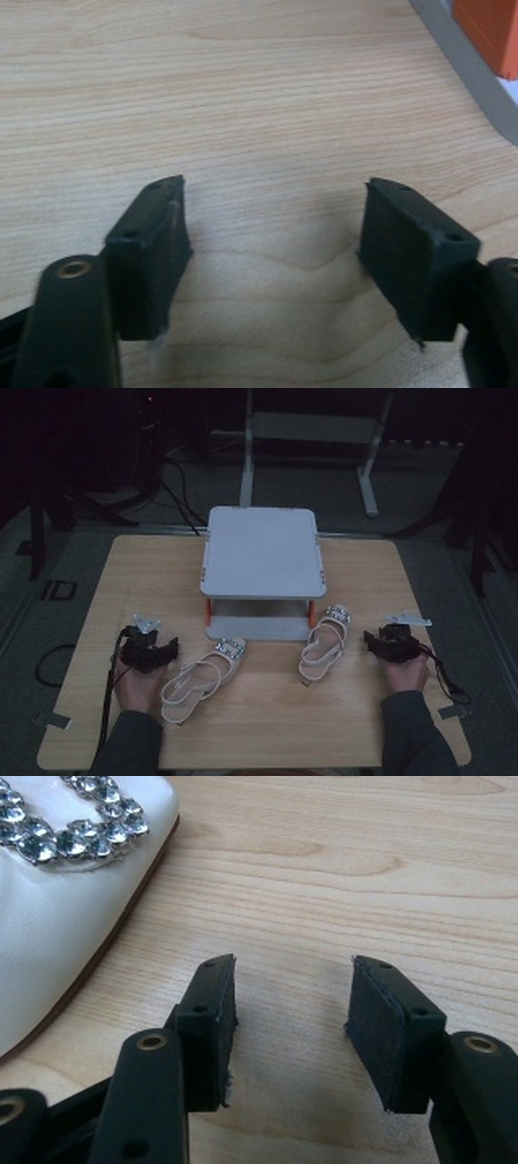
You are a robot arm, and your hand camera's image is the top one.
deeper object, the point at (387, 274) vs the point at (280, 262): The point at (280, 262)
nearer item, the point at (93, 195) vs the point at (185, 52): The point at (93, 195)
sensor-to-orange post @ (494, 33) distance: 12.6 centimetres
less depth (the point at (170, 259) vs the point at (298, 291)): The point at (170, 259)
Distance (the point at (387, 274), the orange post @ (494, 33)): 10.1 centimetres
